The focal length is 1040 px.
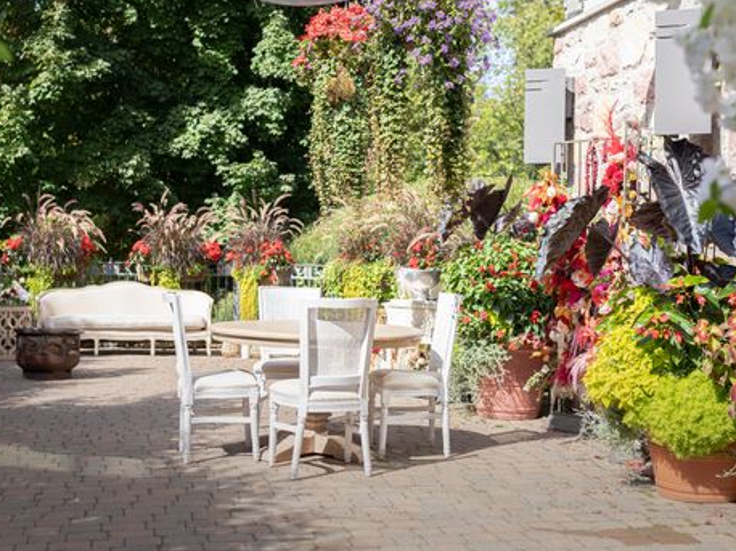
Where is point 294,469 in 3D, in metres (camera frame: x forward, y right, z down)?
(6.07, -0.43, 1.13)

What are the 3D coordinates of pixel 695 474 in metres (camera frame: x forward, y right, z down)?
(5.51, 1.72, 1.05)

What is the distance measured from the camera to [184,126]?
59.6 feet

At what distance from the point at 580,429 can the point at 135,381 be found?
525cm

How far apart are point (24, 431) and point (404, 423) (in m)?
2.95

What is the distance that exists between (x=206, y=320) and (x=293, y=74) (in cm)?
567

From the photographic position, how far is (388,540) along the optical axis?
4.78 m

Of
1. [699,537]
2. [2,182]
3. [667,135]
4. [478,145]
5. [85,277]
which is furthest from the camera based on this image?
[478,145]

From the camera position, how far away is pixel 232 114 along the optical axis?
17.9m

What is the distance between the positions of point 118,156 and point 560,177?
10.9 m

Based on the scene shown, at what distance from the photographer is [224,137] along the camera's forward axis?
17804 millimetres

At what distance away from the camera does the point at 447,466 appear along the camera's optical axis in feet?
21.4

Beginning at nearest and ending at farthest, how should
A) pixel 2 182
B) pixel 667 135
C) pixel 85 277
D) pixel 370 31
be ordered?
pixel 667 135, pixel 370 31, pixel 85 277, pixel 2 182

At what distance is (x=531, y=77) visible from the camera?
28.1ft

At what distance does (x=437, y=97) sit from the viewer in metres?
9.57

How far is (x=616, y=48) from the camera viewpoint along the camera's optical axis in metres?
7.61

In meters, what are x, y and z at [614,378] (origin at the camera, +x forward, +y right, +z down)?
(5.58, 1.32, 0.55)

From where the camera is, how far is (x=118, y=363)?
12.4 meters

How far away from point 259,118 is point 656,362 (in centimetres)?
1341

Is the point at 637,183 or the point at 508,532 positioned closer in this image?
the point at 508,532

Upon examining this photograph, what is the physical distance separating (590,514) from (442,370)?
184 centimetres

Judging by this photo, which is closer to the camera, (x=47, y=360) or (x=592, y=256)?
(x=592, y=256)

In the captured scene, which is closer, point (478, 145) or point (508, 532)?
point (508, 532)
